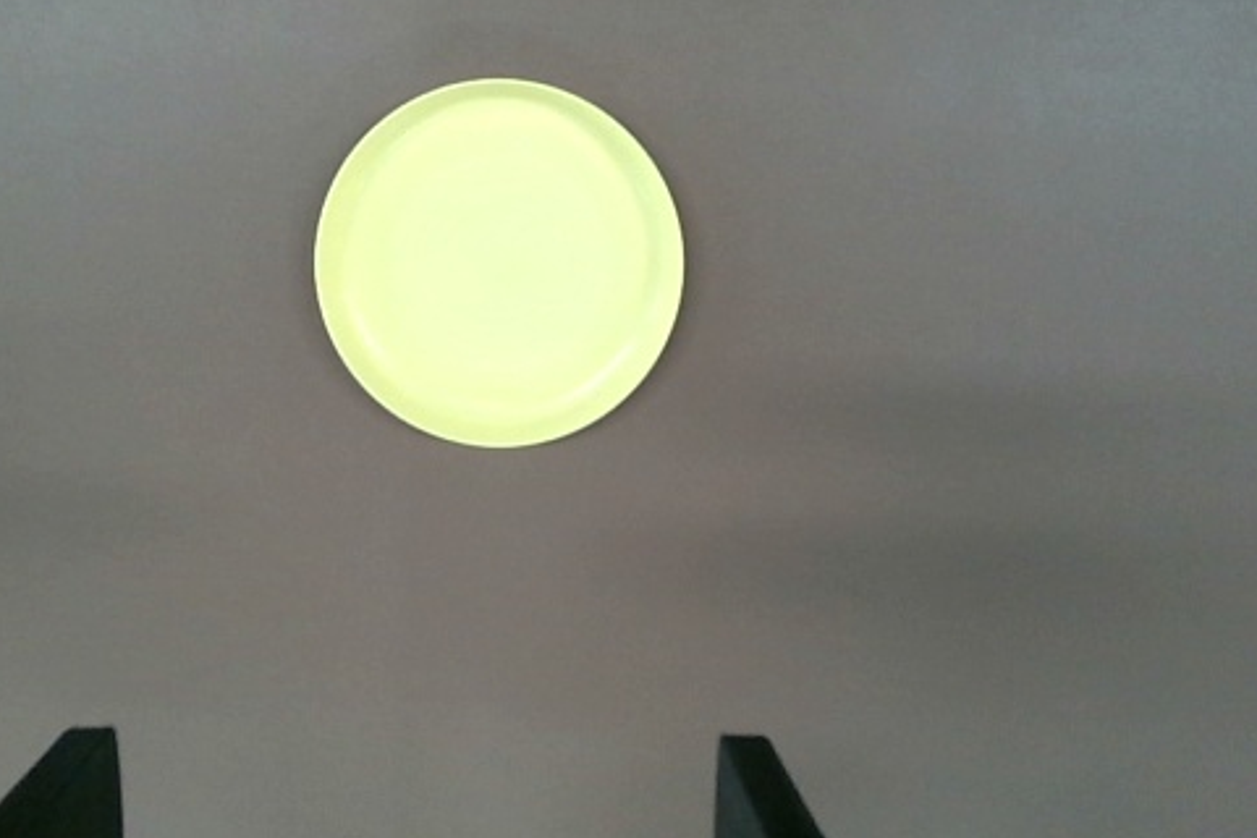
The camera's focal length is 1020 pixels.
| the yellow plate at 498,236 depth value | 0.52 meters |
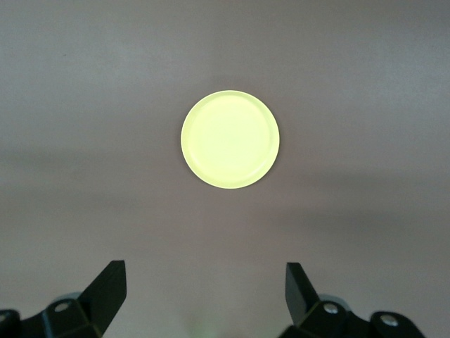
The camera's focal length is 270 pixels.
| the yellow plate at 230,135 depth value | 0.53 meters |
